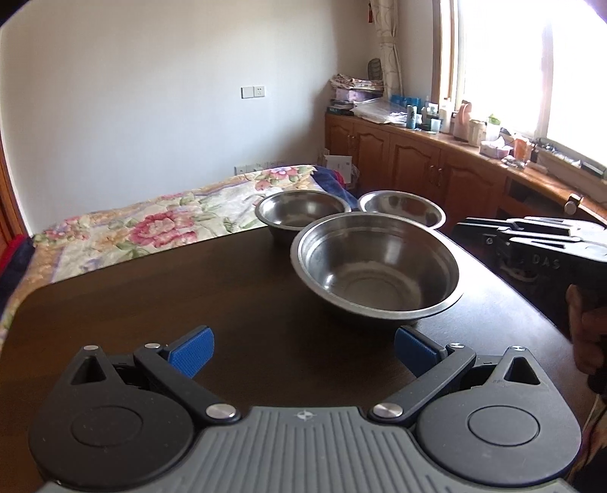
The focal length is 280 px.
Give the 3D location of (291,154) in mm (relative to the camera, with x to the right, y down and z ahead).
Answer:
(-131, -834, 1999)

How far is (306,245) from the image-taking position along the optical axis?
0.280 m

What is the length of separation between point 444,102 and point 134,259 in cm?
178.1

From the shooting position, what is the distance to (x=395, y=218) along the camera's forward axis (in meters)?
0.313

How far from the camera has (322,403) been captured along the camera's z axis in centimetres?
19.5

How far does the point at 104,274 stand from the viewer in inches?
12.42

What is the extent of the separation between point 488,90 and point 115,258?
2.008 metres

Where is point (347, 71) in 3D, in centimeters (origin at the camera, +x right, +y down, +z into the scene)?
(29.3, -148.5, 178.7)

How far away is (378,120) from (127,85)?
5.148 ft

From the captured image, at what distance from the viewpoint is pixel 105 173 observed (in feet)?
4.730

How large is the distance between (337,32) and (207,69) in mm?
996

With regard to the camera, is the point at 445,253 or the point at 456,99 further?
the point at 456,99

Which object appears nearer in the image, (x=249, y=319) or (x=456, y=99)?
(x=249, y=319)

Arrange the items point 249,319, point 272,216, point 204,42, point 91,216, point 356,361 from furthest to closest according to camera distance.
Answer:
point 204,42, point 91,216, point 272,216, point 249,319, point 356,361

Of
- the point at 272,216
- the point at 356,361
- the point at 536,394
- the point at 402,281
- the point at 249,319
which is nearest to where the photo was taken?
the point at 536,394

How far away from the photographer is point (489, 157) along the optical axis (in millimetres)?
992

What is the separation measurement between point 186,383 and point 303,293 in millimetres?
227

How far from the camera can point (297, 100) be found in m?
1.789

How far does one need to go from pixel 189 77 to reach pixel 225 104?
325mm

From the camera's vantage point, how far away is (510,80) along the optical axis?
1.017 metres

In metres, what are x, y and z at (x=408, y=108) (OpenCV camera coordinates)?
(0.546, -0.872, 1.325)

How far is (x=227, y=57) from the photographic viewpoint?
4.633ft

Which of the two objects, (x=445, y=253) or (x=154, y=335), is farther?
(x=445, y=253)
